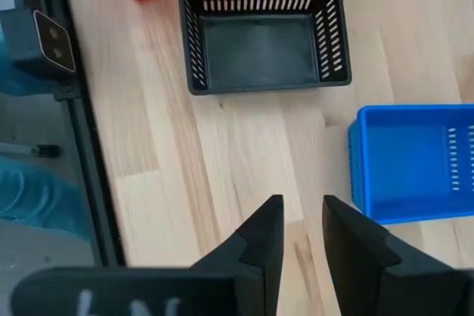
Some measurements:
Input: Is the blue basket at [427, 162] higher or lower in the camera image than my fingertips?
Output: Higher.
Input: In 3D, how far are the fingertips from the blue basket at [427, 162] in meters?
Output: About 0.300 m.
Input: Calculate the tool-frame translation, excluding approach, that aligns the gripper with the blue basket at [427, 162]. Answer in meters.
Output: Right by 0.174 m, then down by 0.072 m.
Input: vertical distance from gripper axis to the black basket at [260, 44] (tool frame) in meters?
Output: Up by 0.064 m.
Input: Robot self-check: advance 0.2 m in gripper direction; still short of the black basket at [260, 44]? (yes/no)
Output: Yes.
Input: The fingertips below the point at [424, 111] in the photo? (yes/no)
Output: Yes.
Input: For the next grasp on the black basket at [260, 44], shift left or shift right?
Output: Left.
